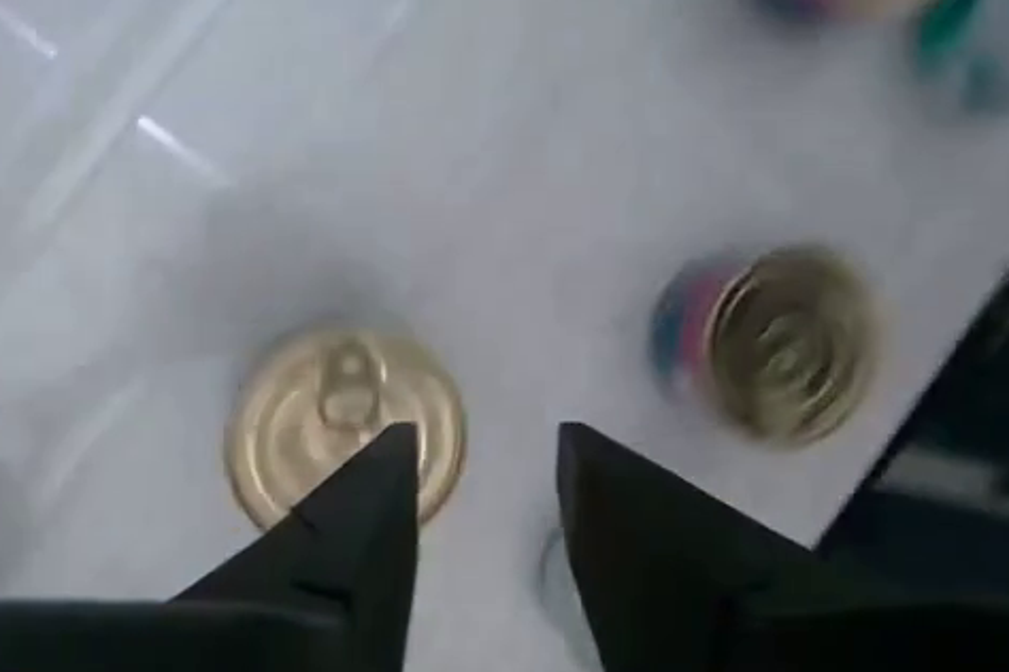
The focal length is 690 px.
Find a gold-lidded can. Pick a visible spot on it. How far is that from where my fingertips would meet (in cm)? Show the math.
Where the fingertips would meet: pixel (480, 459), depth ≈ 11.0 cm
Gold-lidded can: pixel (763, 322), depth ≈ 28.0 cm
Ahead = object depth - fingertip depth = 28.0 - 11.0 = 17.0 cm
Right of the fingertips ≈ 13.2 cm
Down from the fingertips ≈ -2.6 cm
Straight-line distance = √(ahead² + right² + down²) = √(17.0² + 13.2² + (-2.6)²) = 21.7 cm
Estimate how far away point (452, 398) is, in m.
0.254
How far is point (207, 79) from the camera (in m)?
0.254
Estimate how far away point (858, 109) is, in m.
0.327
